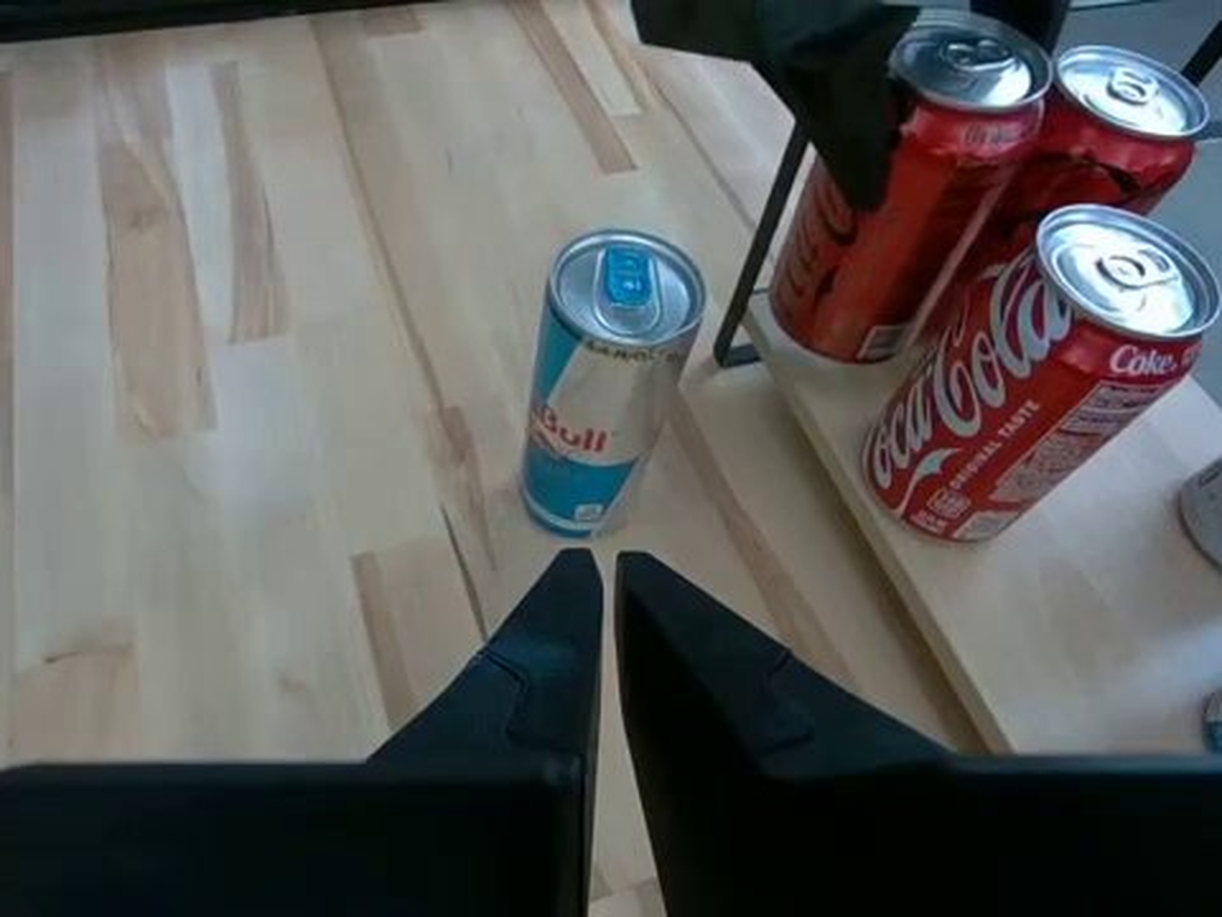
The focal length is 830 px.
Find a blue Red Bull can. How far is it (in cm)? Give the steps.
Position in the image: (619, 322)
Edge pixels: (536, 375), (672, 394)
Apparent span = √((672 − 536)² + (394 − 375)²) = 137 px
True span ≈ 4.7 cm
Depth = focal length × true span ÷ apparent span = 830 × 4.7 ÷ 137 = 28.5 cm
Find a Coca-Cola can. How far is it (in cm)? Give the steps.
Position in the image: (1067, 345)
Edge pixels: (968, 296), (1099, 446)
Apparent span = √((1099 − 968)² + (446 − 296)²) = 199 px
True span ≈ 6.2 cm
Depth = focal length × true span ÷ apparent span = 830 × 6.2 ÷ 199 = 25.9 cm
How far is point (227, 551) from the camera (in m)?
0.35
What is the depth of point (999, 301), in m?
0.25
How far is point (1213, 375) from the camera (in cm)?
164.0
